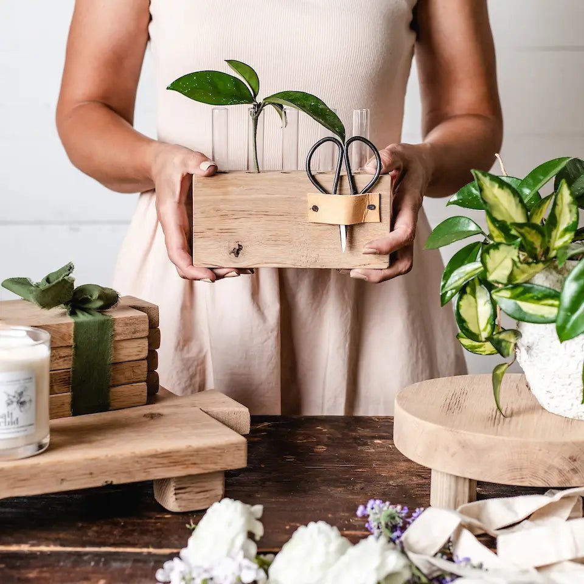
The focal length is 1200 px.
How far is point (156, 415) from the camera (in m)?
1.189
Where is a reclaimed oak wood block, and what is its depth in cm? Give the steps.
Position in the image: (278, 222)
Edge pixels: (193, 218), (390, 227)
Apparent span = sqrt((390 - 193)^2 + (227 - 218)^2) = 197 px
Real span: about 21.8 cm
Distance = focal length * real span / apparent span = 1200 * 21.8 / 197 = 132.8 cm
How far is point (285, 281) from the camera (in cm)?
159.6
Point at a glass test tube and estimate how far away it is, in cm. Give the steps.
Position in the image: (258, 141)
Edge pixels: (252, 106), (255, 171)
Apparent span = sqrt((255 - 252)^2 + (171 - 106)^2) = 65 px
Real span: about 7.6 cm
Distance = focal length * real span / apparent span = 1200 * 7.6 / 65 = 140.3 cm
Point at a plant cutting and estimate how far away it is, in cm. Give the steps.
Position in the image: (248, 95)
Edge pixels: (176, 79), (342, 123)
Apparent span = sqrt((342 - 176)^2 + (123 - 79)^2) = 172 px
Real span: about 18.4 cm
Distance = focal length * real span / apparent span = 1200 * 18.4 / 172 = 128.4 cm
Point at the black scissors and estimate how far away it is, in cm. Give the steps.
Position in the image: (339, 168)
Edge pixels: (337, 138), (344, 251)
Apparent span = sqrt((344 - 337)^2 + (251 - 138)^2) = 113 px
Real span: about 12.3 cm
Distance = focal length * real span / apparent span = 1200 * 12.3 / 113 = 130.6 cm
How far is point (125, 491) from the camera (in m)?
1.163
